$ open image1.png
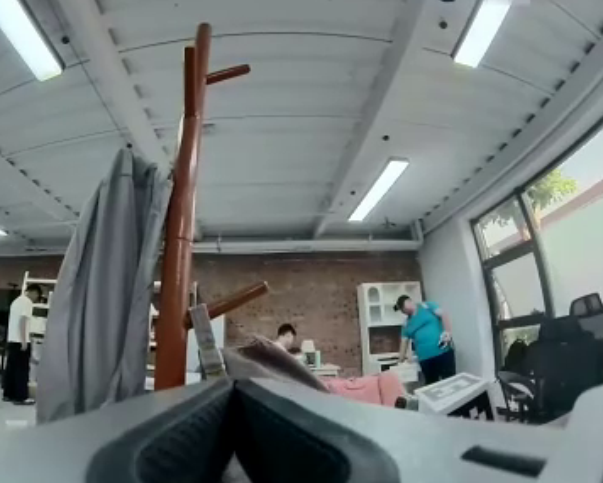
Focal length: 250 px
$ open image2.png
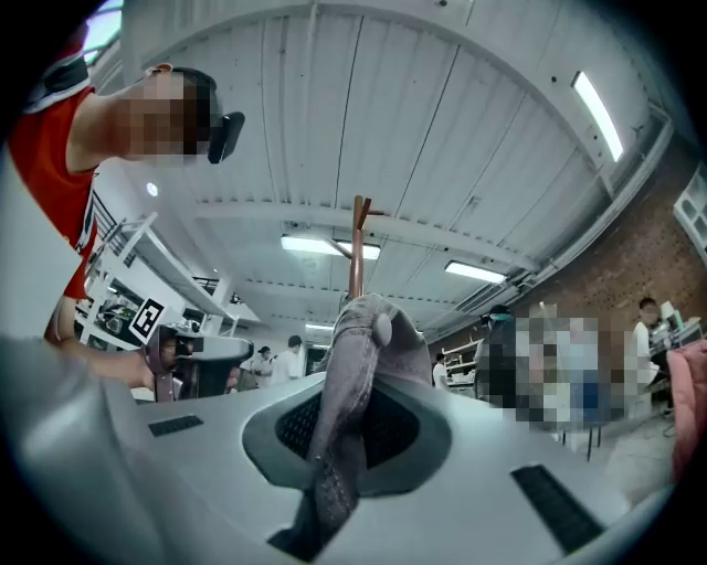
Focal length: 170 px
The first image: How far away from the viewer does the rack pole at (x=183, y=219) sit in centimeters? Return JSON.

{"estimate_cm": 27}

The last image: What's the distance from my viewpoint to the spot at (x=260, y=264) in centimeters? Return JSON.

{"estimate_cm": 277}

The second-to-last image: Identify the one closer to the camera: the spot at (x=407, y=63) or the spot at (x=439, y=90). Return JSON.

{"estimate": "spot at (x=407, y=63)"}

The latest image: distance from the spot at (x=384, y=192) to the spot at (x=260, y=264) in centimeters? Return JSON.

{"estimate_cm": 240}

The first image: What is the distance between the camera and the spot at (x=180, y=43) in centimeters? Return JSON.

{"estimate_cm": 132}

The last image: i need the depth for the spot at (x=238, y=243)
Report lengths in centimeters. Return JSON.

{"estimate_cm": 232}

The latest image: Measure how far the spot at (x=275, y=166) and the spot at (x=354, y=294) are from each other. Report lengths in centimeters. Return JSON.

{"estimate_cm": 180}

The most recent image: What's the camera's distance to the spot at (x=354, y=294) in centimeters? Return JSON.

{"estimate_cm": 35}

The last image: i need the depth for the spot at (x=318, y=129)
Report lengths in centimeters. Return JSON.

{"estimate_cm": 114}

